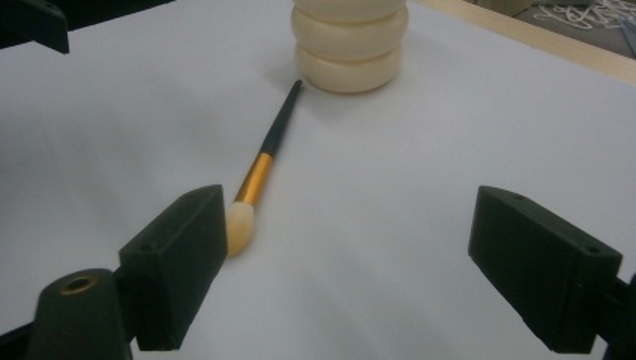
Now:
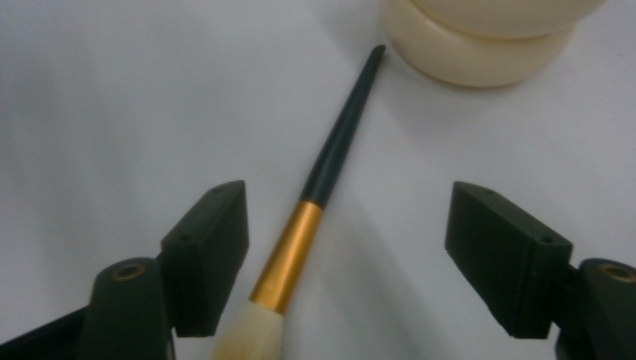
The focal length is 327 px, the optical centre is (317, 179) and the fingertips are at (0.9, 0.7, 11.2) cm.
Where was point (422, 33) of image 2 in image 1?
[317, 66]
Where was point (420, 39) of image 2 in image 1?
[317, 70]
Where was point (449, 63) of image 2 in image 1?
[337, 80]
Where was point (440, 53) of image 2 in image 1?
[330, 75]
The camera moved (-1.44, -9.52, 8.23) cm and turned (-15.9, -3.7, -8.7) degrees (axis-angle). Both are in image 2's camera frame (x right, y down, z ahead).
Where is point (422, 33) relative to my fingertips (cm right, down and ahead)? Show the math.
In image 1: (317, 66)
Lens distortion: small
Corrected for the turn = (317, 66) rotated by (15.9, 3.7, 8.7) degrees = (367, -47)
Shift in y = -47 - 33 = -80 px
Pixels from centre = -47 - 179 = -226 px
Depth = (focal length * move down - pixels from centre * move ahead) / shift = (327 * (-9.52) - (-226) * 8.23) / (-80) = (-3113.04 - (-1859.98)) / (-80) = -1253.06 / (-80) = 15.7 cm
Right of the camera = (x - centre x) * depth / focal length = (422 - 317) * 15.7 / 327 = 5.0 cm
Down from the camera = (y - centre y) * depth / focal length = (33 - 179) * 15.7 / 327 = -7.0 cm
From the fingertips = (right, down, depth) - fingertips = (5.0, -7.0, 15.7) - (0.9, 0.7, 11.2) = (4.1, -7.7, 4.5) cm
Between the fingers? no
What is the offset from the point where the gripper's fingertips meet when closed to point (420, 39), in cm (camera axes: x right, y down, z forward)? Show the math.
In image 1: (317, 70)
Lens distortion: small
Corrected for the turn = (317, 70) rotated by (15.9, 3.7, 8.7) degrees = (366, -41)
Shift in y = -41 - 39 = -80 px
Pixels from centre = -41 - 179 = -220 px
Depth = (focal length * move down - pixels from centre * move ahead) / shift = (327 * (-9.52) - (-220) * 8.23) / (-80) = (-3113.04 - (-1810.6)) / (-80) = -1302.44 / (-80) = 16.3 cm
Right of the camera = (x - centre x) * depth / focal length = (420 - 317) * 16.3 / 327 = 5.1 cm
Down from the camera = (y - centre y) * depth / focal length = (39 - 179) * 16.3 / 327 = -7.0 cm
From the fingertips = (right, down, depth) - fingertips = (5.1, -7.0, 16.3) - (0.9, 0.7, 11.2) = (4.2, -7.7, 5.1) cm
Between the fingers? no
